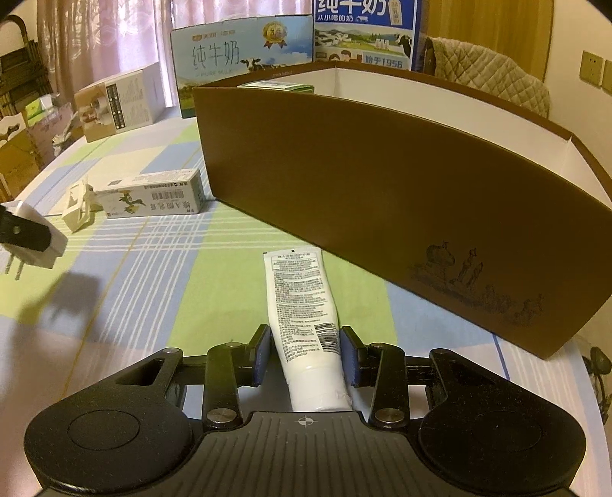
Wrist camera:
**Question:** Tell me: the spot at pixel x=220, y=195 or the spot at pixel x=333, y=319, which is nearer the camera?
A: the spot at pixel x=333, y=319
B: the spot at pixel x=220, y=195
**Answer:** A

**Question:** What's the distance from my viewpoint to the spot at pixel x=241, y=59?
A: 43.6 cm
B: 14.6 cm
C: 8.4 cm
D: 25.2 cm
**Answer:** A

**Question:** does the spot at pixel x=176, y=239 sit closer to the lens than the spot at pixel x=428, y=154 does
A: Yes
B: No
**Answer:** B

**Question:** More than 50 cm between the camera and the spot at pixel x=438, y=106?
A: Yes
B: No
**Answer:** B

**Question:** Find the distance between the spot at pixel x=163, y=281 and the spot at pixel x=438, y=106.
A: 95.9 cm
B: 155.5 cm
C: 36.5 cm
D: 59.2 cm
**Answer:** C

